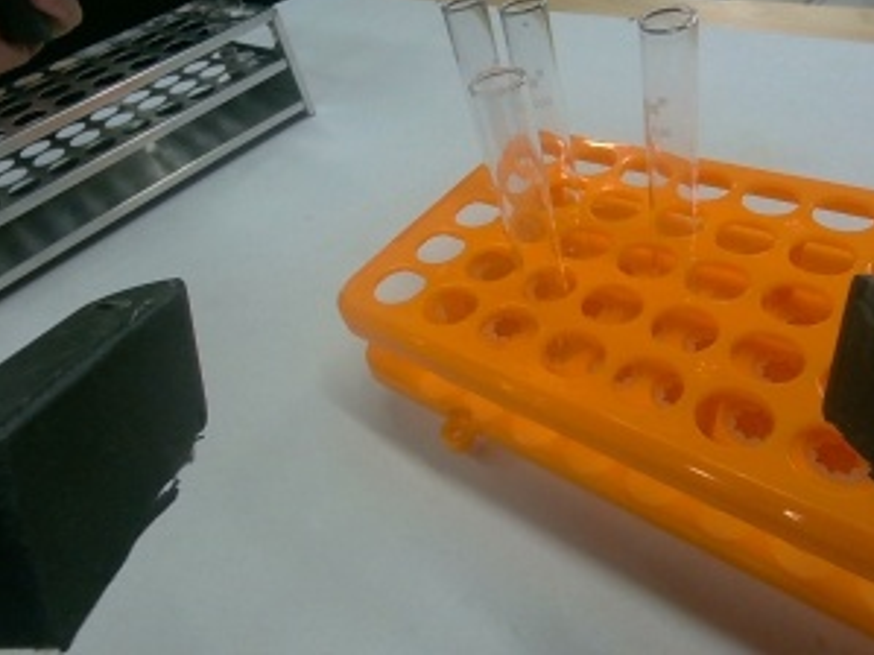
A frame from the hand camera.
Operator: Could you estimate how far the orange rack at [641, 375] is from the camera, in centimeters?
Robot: It's roughly 17.1 centimeters from the lens.
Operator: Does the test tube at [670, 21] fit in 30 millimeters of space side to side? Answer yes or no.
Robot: yes
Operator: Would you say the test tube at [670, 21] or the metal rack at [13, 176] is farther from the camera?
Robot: The more distant is the metal rack.
